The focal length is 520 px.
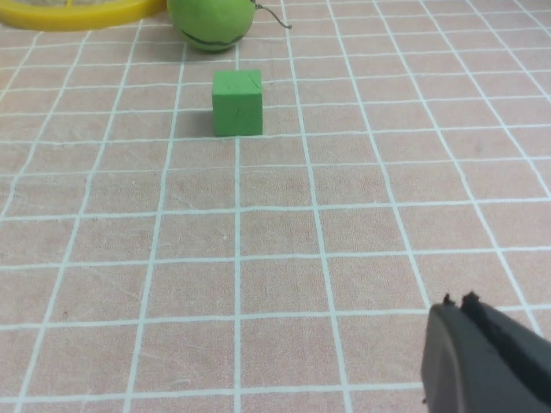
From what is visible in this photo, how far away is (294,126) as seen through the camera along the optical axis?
39.9 centimetres

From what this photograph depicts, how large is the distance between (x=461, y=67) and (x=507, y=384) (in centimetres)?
42.4

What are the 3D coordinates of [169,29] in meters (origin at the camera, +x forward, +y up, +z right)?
(0.529, 0.179, -0.107)

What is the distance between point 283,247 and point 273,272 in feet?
0.064

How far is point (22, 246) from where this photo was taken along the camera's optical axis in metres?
0.305

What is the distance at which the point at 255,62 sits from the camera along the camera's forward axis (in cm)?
47.6

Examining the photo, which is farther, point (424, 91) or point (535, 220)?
point (424, 91)

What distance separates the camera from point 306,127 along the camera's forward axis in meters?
0.398

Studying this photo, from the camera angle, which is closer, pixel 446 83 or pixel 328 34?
pixel 446 83

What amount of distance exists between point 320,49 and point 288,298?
0.291m

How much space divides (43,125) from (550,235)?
14.09 inches

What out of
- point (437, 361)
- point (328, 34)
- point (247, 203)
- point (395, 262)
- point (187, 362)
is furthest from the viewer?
point (328, 34)

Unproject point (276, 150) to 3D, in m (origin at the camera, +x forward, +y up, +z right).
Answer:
(0.376, 0.040, 0.000)

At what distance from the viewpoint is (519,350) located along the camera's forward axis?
92mm

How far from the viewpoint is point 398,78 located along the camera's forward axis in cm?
45.1

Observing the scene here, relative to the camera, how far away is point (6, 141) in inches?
15.07

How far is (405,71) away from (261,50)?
132 mm

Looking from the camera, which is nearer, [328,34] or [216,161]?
[216,161]

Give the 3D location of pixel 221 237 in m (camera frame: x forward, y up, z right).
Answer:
(0.311, -0.019, -0.032)

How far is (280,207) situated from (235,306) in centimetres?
8.1

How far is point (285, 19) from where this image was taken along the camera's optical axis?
0.542 meters

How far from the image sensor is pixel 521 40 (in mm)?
500

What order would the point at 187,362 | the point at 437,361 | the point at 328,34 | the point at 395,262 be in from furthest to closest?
the point at 328,34 > the point at 395,262 > the point at 187,362 > the point at 437,361
